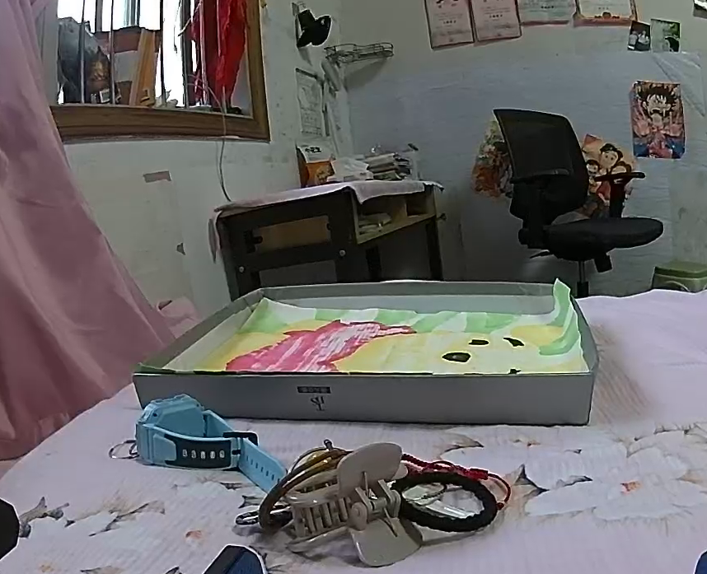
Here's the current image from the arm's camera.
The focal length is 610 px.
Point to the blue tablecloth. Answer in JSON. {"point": null}
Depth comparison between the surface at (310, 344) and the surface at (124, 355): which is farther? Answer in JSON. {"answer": "surface at (124, 355)"}
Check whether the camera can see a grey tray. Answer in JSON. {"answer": true}
